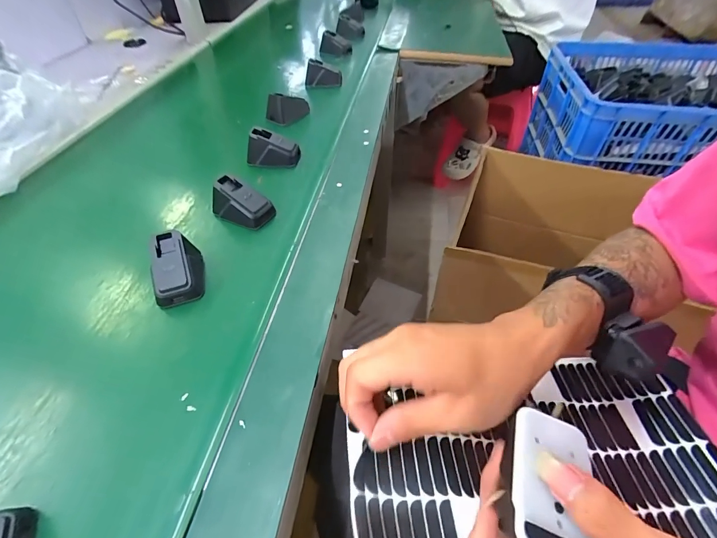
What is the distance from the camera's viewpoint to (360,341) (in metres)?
1.076

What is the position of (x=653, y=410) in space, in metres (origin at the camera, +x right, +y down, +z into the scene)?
(0.241, 0.116, 0.298)

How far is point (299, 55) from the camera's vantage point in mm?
1335

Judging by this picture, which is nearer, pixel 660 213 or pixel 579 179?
pixel 660 213

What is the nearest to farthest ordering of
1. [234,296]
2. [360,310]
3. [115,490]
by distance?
[115,490]
[234,296]
[360,310]

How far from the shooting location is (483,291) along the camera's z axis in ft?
1.970

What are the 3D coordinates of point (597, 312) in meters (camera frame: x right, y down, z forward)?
(0.175, 0.032, 0.267)

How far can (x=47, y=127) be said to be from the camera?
0.513 meters

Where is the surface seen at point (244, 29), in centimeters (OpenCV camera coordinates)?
(-36.2, -75.7, 115.3)

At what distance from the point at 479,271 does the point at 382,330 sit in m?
0.510

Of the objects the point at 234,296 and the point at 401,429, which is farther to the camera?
the point at 234,296

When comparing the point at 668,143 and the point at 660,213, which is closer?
the point at 660,213

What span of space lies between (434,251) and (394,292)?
26.1 centimetres

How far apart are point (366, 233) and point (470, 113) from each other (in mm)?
545

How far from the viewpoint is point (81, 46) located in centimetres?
91.3

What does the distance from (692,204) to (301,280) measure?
0.336 meters

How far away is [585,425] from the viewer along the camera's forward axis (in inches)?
11.79

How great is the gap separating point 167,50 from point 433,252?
999 mm

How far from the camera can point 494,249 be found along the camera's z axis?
0.960 metres

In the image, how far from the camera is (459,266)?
0.609m

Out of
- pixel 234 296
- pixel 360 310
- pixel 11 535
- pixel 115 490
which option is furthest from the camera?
pixel 360 310

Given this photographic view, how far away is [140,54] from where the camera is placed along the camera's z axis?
92.8cm

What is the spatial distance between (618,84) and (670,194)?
0.707 metres
